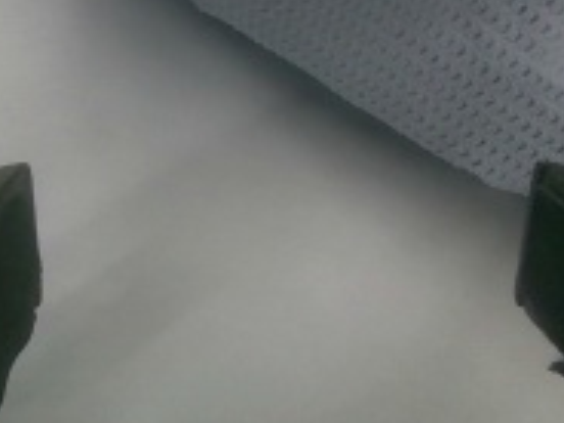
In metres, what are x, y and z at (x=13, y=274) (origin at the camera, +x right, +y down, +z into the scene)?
(-0.035, 0.008, 0.084)

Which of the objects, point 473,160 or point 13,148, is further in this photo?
point 473,160

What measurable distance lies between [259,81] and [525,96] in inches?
2.59

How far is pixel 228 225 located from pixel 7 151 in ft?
0.175

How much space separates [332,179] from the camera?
17.3 cm

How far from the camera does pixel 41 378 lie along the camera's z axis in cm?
12.9

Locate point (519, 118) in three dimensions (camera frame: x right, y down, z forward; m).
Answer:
(0.055, -0.022, 0.160)

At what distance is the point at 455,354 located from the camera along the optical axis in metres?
0.166

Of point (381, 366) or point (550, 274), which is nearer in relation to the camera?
point (550, 274)

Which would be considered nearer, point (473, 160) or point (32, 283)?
point (32, 283)

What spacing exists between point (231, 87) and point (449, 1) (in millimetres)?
57

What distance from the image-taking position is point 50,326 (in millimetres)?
133

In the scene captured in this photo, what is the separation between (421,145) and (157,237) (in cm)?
7.1

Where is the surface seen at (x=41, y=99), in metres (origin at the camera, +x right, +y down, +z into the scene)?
(-0.057, -0.027, 0.152)

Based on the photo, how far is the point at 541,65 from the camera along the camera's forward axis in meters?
0.155

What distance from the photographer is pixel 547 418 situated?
16.8cm

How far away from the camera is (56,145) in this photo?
0.149m

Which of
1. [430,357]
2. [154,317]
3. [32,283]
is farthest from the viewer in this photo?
[430,357]

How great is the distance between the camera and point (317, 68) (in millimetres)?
170

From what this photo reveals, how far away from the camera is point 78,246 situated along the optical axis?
142 mm

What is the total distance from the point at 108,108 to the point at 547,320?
0.108 m

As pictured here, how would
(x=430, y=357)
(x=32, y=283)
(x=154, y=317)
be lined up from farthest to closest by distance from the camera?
1. (x=430, y=357)
2. (x=154, y=317)
3. (x=32, y=283)

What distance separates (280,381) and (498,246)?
0.074 metres
